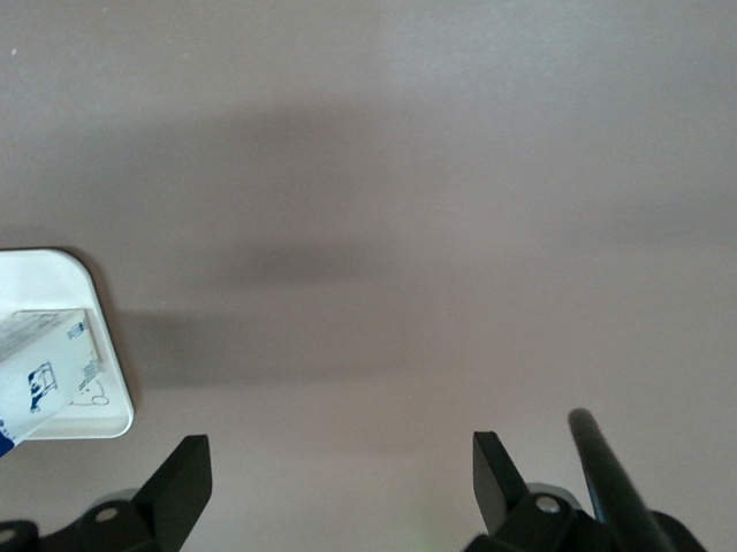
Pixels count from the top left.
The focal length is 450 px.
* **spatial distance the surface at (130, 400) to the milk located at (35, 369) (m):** 0.121
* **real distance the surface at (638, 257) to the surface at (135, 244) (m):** 0.455
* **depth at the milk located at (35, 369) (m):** 0.375
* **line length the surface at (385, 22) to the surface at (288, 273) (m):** 0.222
